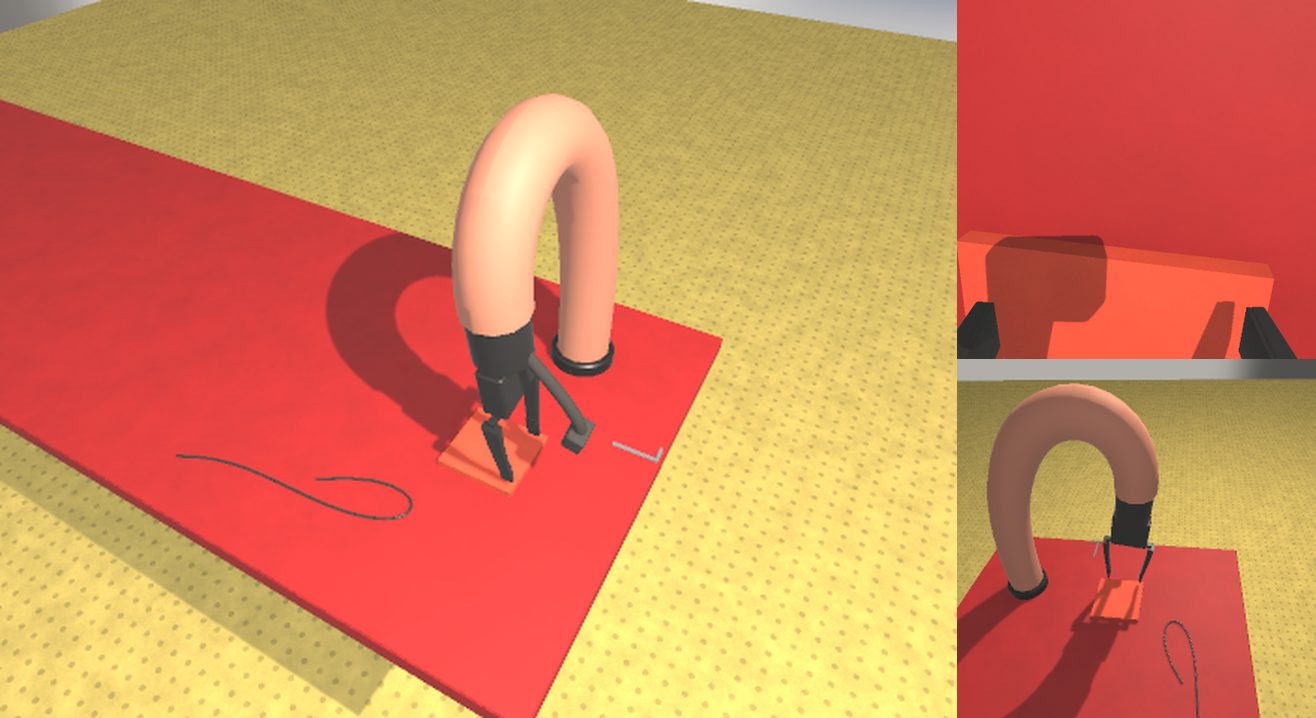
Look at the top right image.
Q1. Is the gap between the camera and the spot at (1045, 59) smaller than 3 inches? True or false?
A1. False

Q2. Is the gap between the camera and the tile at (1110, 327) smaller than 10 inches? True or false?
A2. True

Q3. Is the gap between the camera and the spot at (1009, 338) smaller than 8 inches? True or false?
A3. True

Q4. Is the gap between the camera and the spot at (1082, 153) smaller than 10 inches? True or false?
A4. True

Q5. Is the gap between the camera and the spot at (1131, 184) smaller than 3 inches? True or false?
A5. False

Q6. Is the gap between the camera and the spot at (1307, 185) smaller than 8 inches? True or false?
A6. True

